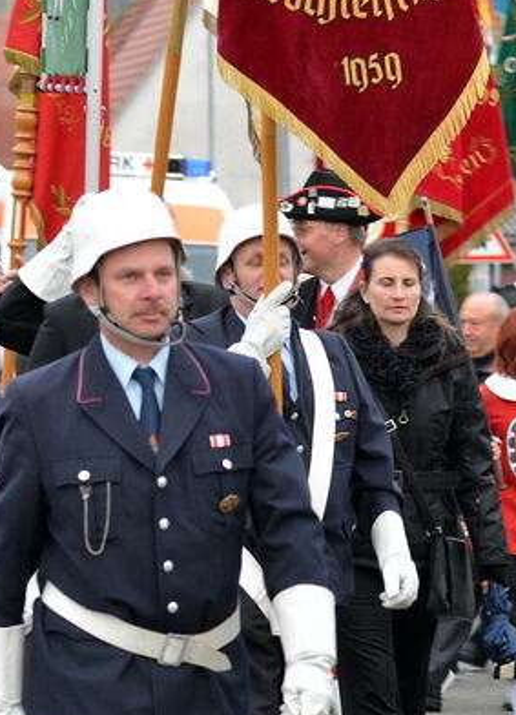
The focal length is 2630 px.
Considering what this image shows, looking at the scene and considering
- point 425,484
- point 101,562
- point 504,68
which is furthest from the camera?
point 504,68

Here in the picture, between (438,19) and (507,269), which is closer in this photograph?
(438,19)

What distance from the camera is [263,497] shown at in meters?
5.49

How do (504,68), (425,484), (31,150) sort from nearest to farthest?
(425,484), (31,150), (504,68)

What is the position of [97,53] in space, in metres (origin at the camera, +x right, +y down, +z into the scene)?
(-0.61, -1.15, 9.99)

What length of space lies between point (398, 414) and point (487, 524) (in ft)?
1.75

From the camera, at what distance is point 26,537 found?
17.7ft

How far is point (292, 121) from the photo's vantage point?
736 cm

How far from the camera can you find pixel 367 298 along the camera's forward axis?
8.50m

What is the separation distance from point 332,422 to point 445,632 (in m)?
4.68

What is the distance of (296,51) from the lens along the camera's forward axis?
7.36 m

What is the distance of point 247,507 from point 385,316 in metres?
2.96

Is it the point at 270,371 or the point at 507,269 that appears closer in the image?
the point at 270,371

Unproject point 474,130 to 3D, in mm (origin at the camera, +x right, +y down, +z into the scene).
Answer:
(1060, -1109, 12900)

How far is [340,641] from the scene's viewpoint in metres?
7.93

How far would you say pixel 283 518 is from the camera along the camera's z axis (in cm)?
547

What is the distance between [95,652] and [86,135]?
4888 mm

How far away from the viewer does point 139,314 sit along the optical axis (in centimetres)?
539

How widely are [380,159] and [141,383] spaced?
2.23 metres

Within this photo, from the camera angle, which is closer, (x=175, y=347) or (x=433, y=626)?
(x=175, y=347)

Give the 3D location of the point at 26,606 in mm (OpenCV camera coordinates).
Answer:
(-513, 551, 5793)

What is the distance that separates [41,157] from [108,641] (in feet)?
16.8

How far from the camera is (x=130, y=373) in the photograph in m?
5.45
